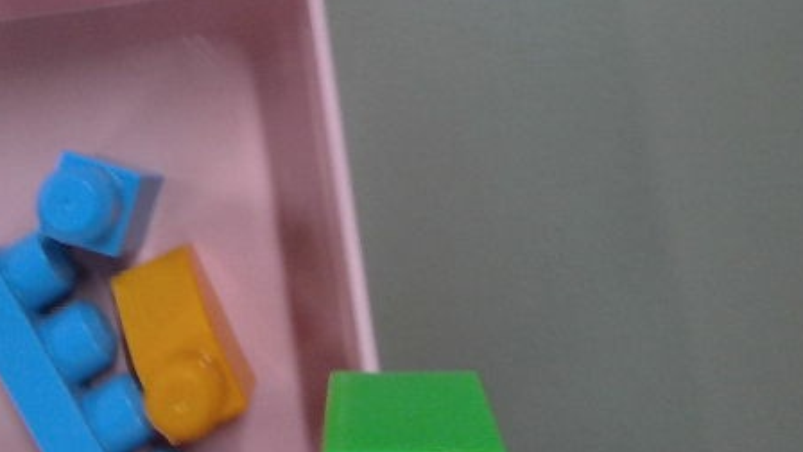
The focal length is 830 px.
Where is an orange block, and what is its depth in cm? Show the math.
Location: (190, 366)
Edge pixels: (139, 266), (216, 426)
Size in pixels = sqrt((216 - 139)**2 + (426 - 266)**2) = 178 px
Real size ~ 6.8 cm
Depth = focal length * real size / size in pixels = 830 * 6.8 / 178 = 31.7 cm
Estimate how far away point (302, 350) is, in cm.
34.1
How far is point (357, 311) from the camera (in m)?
0.247
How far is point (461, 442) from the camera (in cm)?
13.9
